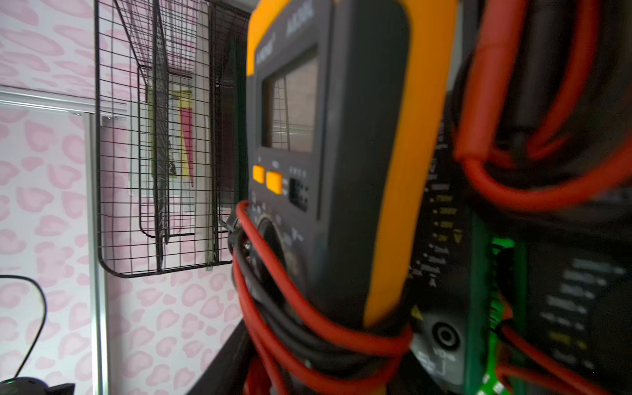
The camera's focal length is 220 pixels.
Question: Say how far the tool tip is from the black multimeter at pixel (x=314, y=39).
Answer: 9.6 centimetres from the fingertips.

